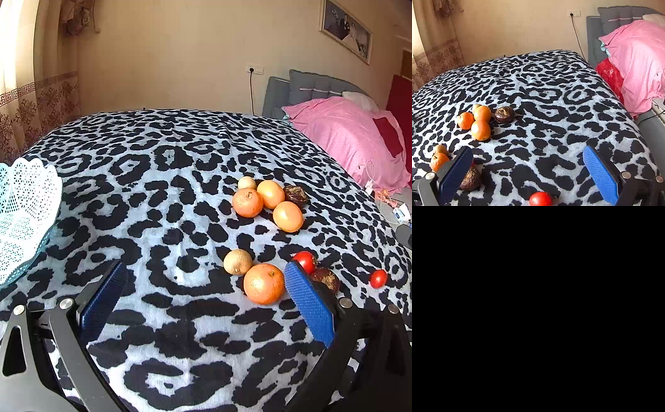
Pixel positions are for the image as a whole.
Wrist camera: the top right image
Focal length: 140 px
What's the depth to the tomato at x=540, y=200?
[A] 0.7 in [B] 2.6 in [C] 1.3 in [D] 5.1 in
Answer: [D]
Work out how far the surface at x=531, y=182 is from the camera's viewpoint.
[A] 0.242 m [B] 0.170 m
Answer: [B]
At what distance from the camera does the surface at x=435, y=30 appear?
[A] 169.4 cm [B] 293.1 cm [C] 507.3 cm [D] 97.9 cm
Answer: [D]
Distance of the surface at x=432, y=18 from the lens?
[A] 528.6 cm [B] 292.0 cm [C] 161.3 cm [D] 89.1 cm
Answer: [D]
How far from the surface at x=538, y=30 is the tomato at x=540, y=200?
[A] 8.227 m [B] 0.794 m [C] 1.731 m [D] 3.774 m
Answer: [C]
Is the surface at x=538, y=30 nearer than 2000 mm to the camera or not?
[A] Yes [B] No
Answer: [A]
